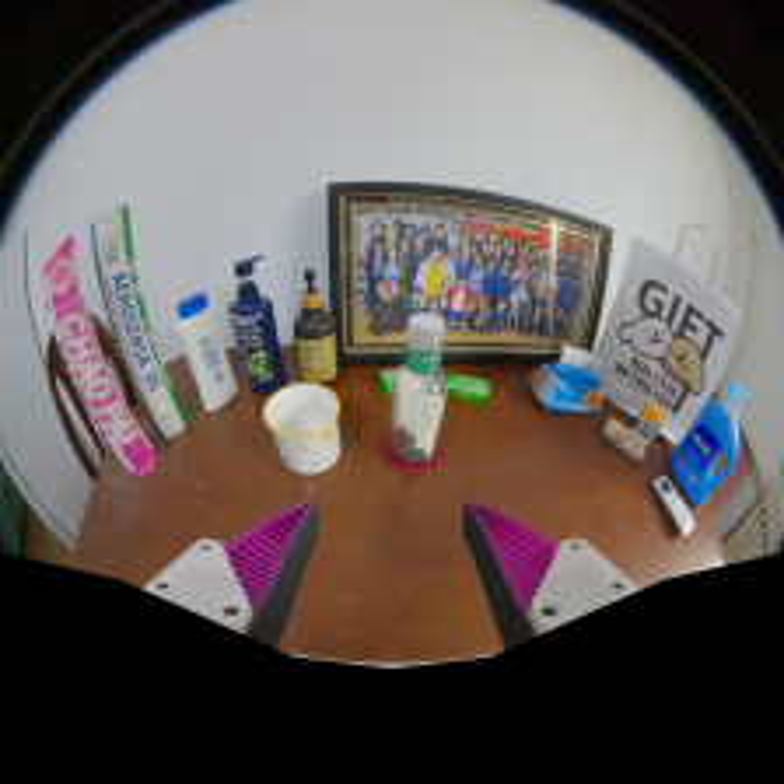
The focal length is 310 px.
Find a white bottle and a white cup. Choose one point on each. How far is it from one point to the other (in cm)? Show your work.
White bottle: pixel (204, 351), depth ≈ 41.5 cm
White cup: pixel (299, 418), depth ≈ 40.7 cm
Offset across the image ≈ 19.6 cm
Depth offset = 41.5 - 40.7 = 0.8 cm
Total distance = √(offset across the image² + depth offset²) = √(19.6² + 0.8²) = 19.6 cm
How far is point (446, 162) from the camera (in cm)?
44.7
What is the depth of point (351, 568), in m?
0.296
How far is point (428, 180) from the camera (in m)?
0.469
